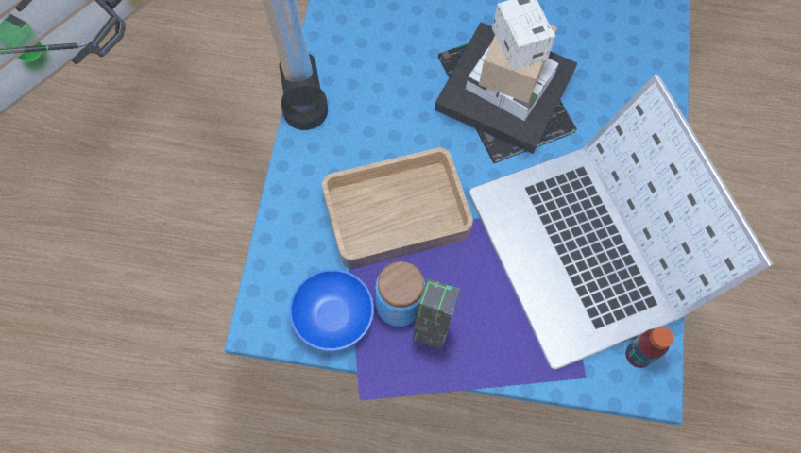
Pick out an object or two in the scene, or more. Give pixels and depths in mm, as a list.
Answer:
- tray (397, 208): 1316 mm
- bottle (649, 346): 1147 mm

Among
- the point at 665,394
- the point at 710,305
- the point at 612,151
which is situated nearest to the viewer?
the point at 665,394

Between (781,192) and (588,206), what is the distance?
1326 millimetres

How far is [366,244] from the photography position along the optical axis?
4.233 feet

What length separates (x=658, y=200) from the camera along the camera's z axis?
1.232 metres

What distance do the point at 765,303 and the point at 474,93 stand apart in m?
1.323

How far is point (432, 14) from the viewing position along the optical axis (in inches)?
57.88

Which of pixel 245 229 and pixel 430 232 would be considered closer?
pixel 430 232

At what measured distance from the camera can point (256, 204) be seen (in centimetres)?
229.8

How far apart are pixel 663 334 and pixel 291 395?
1.208 m

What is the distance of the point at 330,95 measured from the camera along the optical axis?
140.0 cm

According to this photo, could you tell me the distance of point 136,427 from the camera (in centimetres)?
205.3

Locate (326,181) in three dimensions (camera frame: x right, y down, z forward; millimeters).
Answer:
(-121, -73, 1285)

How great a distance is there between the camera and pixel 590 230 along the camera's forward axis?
1298mm

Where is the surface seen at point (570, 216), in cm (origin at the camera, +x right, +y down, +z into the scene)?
(28.3, -1.6, 130.8)

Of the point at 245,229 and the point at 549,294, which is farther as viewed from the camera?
the point at 245,229

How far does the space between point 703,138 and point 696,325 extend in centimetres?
59.9

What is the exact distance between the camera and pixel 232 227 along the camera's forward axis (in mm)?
2269
